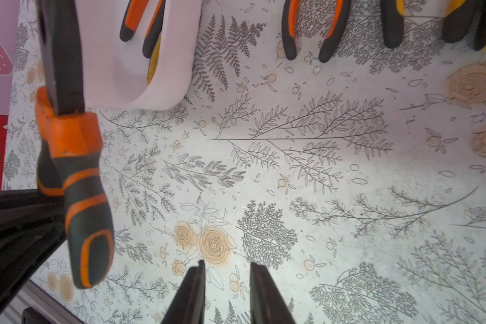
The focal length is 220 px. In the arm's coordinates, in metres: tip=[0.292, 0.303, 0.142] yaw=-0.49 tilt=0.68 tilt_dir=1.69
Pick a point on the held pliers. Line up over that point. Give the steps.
Held pliers: at (77, 173)
Where the gripper would land: (282, 221)
Gap right in the image ≈ -0.053 m
Gap up in the image ≈ 0.043 m
Image right, in the arm's axes = (cos(yaw), sin(yaw)) = (cos(-0.49), sin(-0.49)) = (0.882, -0.471)
Image up, in the arm's axes = (-sin(yaw), cos(yaw)) = (0.471, 0.882)
Move = gap right * image right + gap up * image up = -0.053 * (0.882, -0.471) + 0.043 * (0.471, 0.882) = (-0.026, 0.063) m
New position = tip + move = (0.292, 0.303) + (-0.026, 0.063) = (0.266, 0.366) m
Distance to move = sqrt((-0.026)^2 + 0.063^2) = 0.068 m
Lined up before moving (within 0.02 m)? 0.068 >= 0.02, so no
